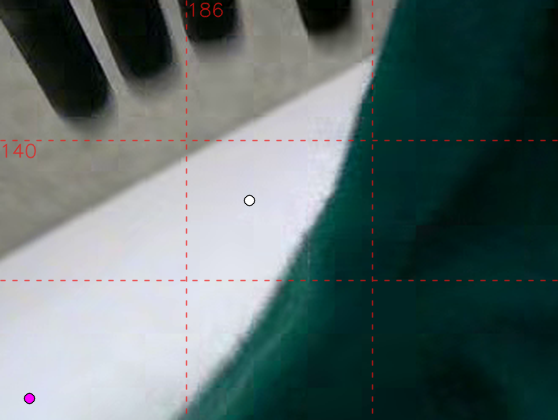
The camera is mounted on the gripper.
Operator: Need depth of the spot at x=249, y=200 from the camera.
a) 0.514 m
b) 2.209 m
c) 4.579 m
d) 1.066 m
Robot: a) 0.514 m
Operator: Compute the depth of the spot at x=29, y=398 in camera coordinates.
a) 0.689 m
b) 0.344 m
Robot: b) 0.344 m
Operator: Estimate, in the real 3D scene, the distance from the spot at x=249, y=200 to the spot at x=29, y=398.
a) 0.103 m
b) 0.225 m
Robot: b) 0.225 m
